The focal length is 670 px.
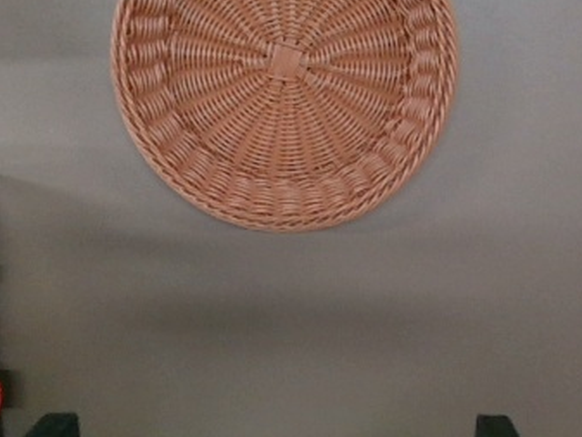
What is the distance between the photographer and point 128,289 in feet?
2.231

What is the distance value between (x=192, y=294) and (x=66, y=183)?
162 millimetres

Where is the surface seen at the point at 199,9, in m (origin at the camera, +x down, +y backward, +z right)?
(-0.187, -0.602, -0.081)

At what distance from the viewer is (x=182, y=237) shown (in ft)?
2.182

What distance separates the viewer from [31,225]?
668mm

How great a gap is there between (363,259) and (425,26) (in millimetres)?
231

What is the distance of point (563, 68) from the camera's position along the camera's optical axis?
2.004 feet

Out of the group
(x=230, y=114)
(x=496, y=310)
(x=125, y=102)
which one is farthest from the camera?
(x=496, y=310)

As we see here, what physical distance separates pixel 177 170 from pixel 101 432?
310 mm

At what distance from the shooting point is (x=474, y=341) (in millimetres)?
679

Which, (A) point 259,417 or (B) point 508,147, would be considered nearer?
(B) point 508,147

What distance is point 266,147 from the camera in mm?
627

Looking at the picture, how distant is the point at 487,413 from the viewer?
0.697 metres

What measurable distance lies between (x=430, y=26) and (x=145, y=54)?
24.8 cm

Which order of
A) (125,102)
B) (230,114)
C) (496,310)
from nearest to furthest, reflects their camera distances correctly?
(125,102) → (230,114) → (496,310)

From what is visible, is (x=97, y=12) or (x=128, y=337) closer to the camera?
(x=97, y=12)

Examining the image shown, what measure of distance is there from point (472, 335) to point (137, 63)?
1.371ft

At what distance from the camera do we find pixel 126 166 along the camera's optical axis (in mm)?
650

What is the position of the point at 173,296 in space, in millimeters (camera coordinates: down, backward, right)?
(78, -680, -117)

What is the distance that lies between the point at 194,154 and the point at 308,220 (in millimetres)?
121

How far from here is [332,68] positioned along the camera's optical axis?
0.607m

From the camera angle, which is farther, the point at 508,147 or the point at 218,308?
the point at 218,308

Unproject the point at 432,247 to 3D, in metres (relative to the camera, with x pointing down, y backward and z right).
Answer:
(0.029, -0.657, 0.141)
